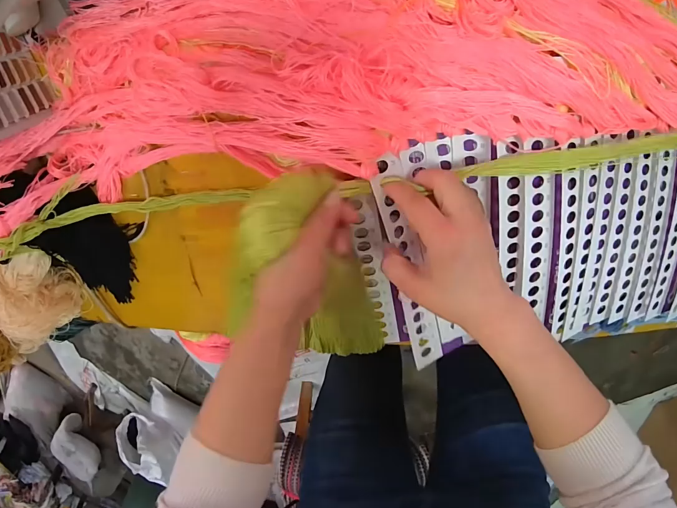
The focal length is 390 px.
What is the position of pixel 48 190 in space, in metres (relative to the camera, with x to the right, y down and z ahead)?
(-0.283, -0.056, 0.291)

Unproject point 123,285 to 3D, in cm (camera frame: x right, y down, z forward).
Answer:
(-24.7, 3.8, 39.1)

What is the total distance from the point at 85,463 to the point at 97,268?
1525mm

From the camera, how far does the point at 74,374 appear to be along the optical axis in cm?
154.9

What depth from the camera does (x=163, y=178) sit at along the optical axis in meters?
0.331

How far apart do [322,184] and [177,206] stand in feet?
0.530

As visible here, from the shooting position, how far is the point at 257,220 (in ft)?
0.866

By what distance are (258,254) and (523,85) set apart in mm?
212

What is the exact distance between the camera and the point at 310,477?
1.486 feet

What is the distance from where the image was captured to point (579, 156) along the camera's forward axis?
23.2 centimetres

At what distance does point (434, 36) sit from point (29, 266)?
0.456m

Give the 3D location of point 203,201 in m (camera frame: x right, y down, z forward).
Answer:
(-0.124, -0.047, 0.334)

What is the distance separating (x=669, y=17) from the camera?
7.06 inches

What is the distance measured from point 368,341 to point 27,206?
36.8 cm

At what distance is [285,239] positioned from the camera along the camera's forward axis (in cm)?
26.0

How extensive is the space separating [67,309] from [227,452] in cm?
30.4

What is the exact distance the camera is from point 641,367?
1.155 metres

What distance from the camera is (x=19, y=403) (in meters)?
1.308
